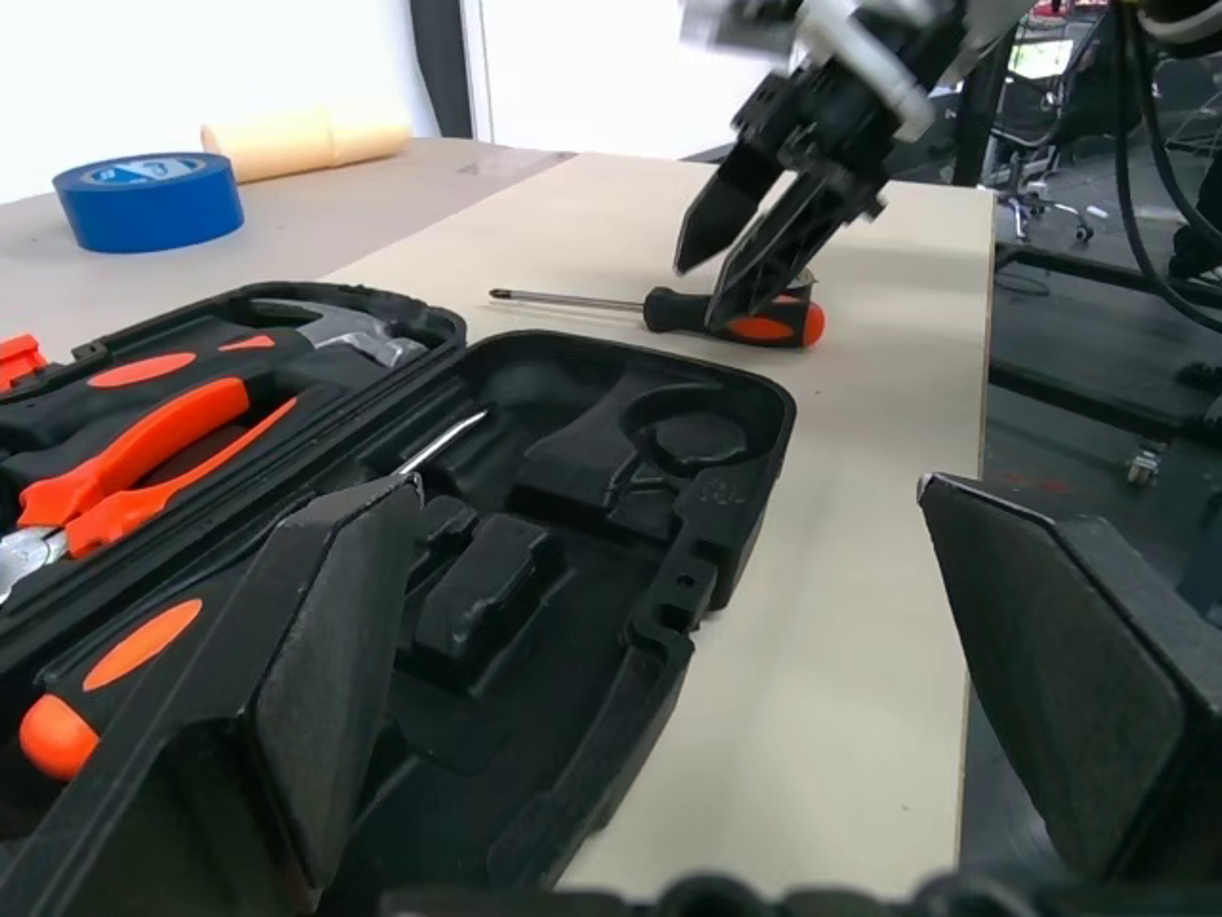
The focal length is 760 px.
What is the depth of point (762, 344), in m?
0.36
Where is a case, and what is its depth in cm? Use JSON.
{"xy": [388, 768], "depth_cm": 16.8}
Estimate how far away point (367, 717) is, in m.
0.08
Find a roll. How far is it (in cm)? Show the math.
Location: (354, 132)
Opposite edges: (301, 112), (311, 168)
Apparent span = √((311 - 301)² + (168 - 112)²) = 57 px
Actual span ≈ 4.8 cm
Depth = focal length · actual span / apparent span = 760 · 4.8 / 57 = 64.0 cm
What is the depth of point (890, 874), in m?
0.16
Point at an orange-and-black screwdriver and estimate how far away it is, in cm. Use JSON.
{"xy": [791, 323], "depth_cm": 35.0}
